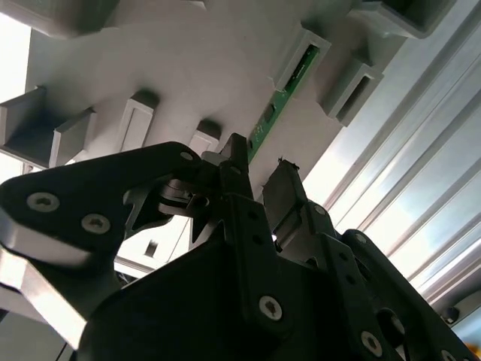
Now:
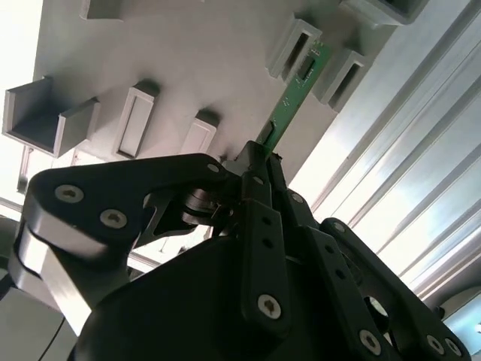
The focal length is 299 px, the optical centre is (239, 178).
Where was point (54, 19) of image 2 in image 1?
[46, 26]
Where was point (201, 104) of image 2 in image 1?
[202, 114]
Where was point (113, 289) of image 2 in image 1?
on the gripper
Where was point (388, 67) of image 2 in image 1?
[397, 76]
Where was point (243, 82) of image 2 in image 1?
[246, 92]
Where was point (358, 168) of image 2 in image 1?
[363, 177]
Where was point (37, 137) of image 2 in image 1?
[32, 151]
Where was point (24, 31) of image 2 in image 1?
[14, 39]
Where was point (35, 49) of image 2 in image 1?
[27, 57]
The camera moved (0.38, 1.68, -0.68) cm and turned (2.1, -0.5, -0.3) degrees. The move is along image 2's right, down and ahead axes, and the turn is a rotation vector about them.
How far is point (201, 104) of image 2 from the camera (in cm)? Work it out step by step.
In image 1: (202, 114)
Lens distortion: small
With the camera's turn undone = (202, 114) rotated by (-2.1, 0.5, 0.3) degrees = (205, 125)
Shift in y = 125 - 104 = 21 px
Pixels from centre = 125 - 178 = -53 px
Depth = (focal length * move down - pixels from centre * move ahead) / shift = (299 * 1.68 - (-53) * (-0.68)) / 21 = (502.32 - 36.04) / 21 = 466.28 / 21 = 22.2 cm
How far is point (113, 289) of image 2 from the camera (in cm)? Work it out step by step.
In image 1: it moves with the camera, so can't triangulate
Estimated depth ~ 7.0 cm
